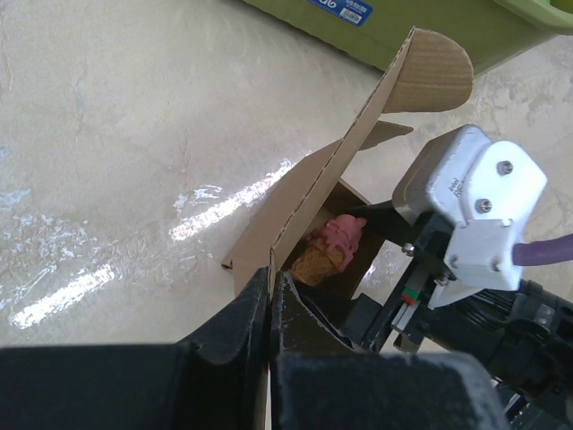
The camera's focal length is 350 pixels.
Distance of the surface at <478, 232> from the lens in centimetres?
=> approximately 13.6 centimetres
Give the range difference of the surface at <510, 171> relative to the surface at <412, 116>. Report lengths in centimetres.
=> approximately -26.3 centimetres
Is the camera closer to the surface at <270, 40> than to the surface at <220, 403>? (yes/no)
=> no
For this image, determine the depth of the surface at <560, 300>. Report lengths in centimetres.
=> approximately 17.7 centimetres
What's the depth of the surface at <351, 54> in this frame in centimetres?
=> approximately 35.8 centimetres
